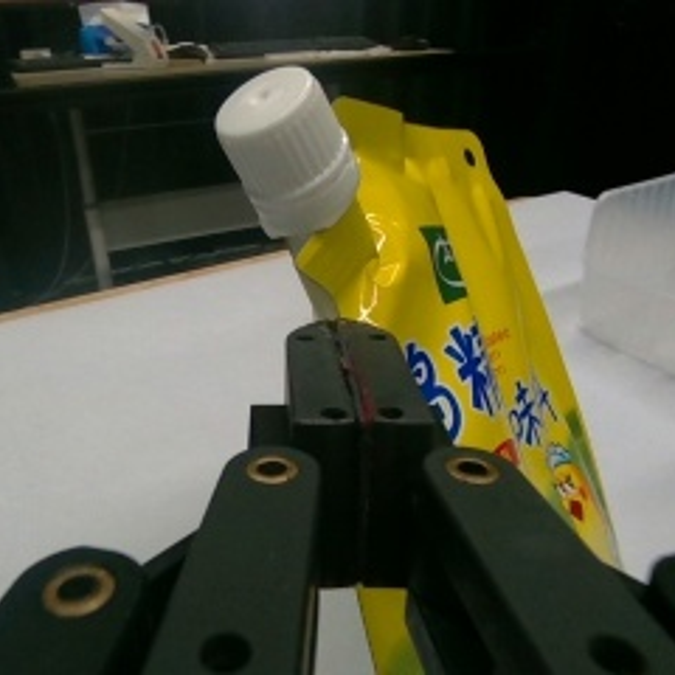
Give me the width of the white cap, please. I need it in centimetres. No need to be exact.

2 centimeters

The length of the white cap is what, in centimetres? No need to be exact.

3 centimeters

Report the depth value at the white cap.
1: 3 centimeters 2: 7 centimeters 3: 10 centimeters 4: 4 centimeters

3

